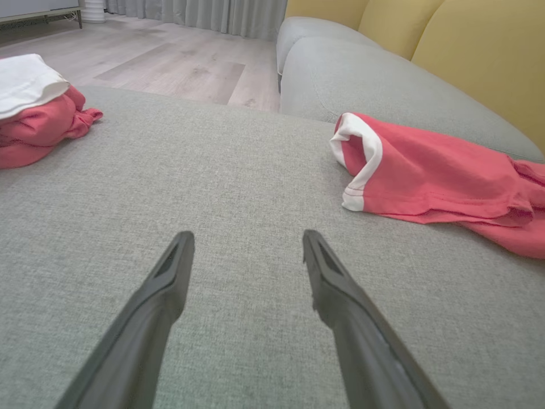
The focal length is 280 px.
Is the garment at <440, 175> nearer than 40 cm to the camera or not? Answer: Yes.
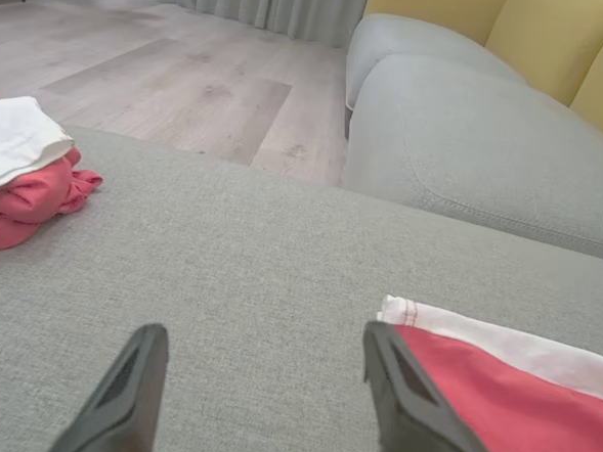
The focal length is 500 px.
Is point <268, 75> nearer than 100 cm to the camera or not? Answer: No.
